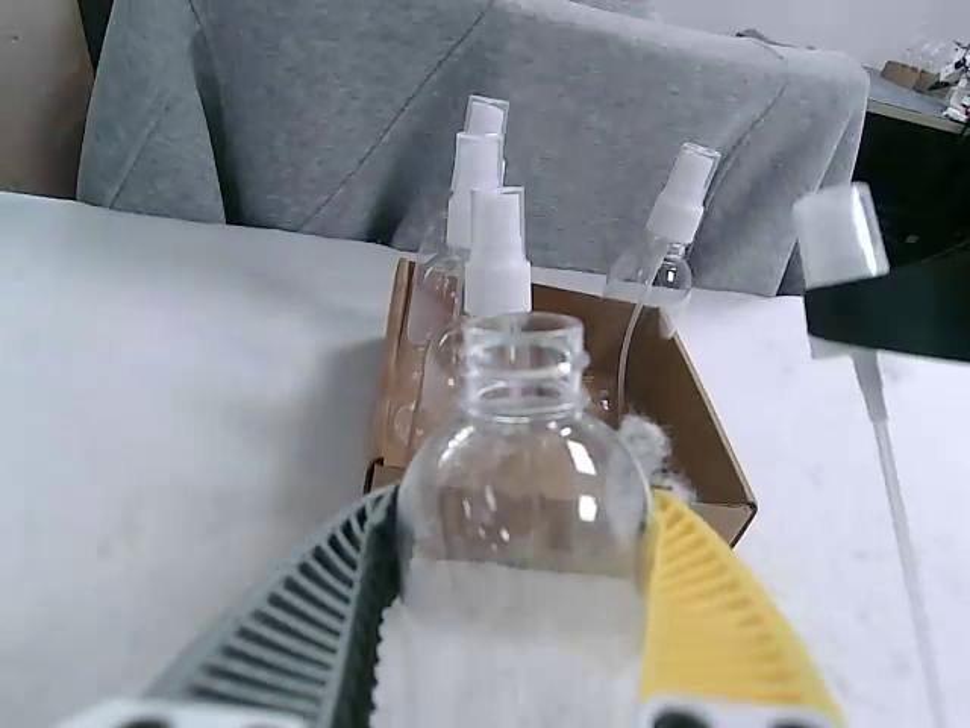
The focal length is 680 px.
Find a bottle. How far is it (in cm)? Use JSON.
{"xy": [523, 499], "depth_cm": 10.8}
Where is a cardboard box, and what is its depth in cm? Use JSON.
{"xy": [664, 385], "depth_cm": 39.2}
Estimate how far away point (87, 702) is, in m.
0.236
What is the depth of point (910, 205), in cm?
208.6
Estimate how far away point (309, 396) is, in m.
0.385
